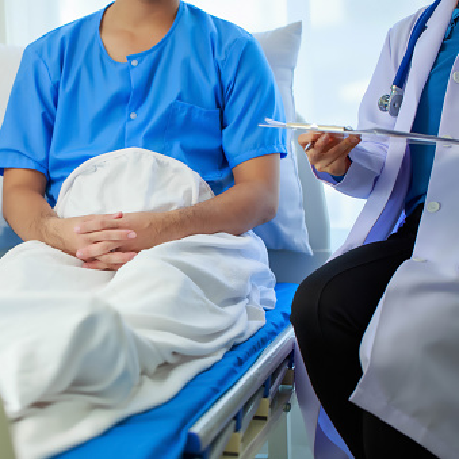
Prompt: What's the camera's distance to the gown chest pocket at column 195, row 138 in metres? Round it. Just the number.
Response: 1.7

Prompt: Is distance camera to the surface at column 10, row 375 smaller than 2.7 m? (yes/no)
Response: yes

Prompt: The surface at column 148, row 308 or the surface at column 431, row 110: which one is nearer the camera?
Response: surface at column 148, row 308

Prompt: Looking at this photo, what's the depth of the surface at column 103, row 318 in metres? Round it. Just the number.
Response: 1.1

Prompt: Compute the norm of the vector from the gown chest pocket at column 195, row 138 to the surface at column 148, row 308. In metres, please. Round it. Just the number.
Response: 0.5

Prompt: How far is it from the surface at column 431, row 110 over to the surface at column 10, row 375 in metres? Round it. Just the number.
Response: 0.8

